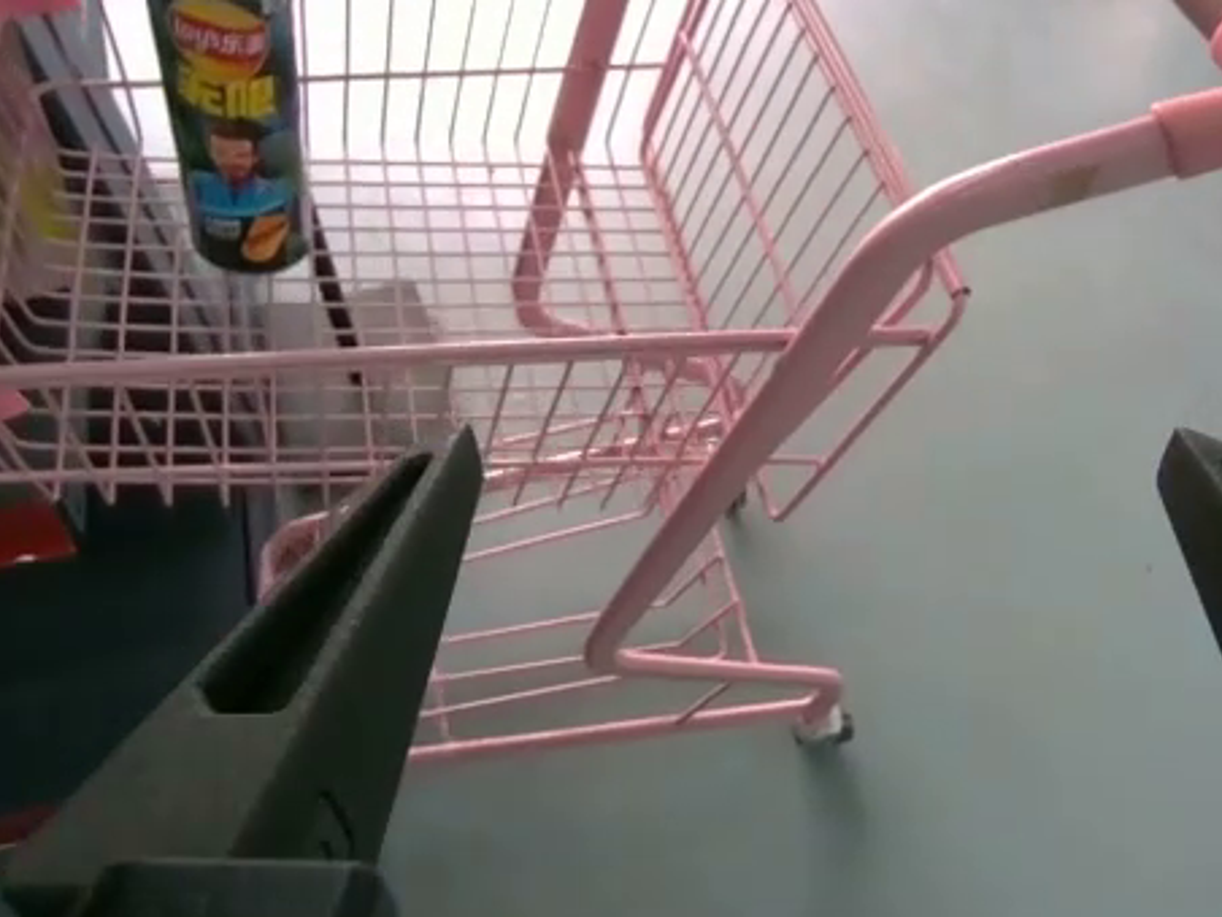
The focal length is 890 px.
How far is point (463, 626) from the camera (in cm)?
109.8
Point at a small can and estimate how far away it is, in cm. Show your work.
Location: (236, 131)
Edge pixels: (178, 141), (296, 129)
Apparent size = √((296 - 178)² + (141 - 129)²) = 119 px
Real size ≈ 6.0 cm
Depth = focal length × real size / apparent size = 890 × 6.0 / 119 = 44.9 cm
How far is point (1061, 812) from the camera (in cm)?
112.5
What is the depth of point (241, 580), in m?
0.935
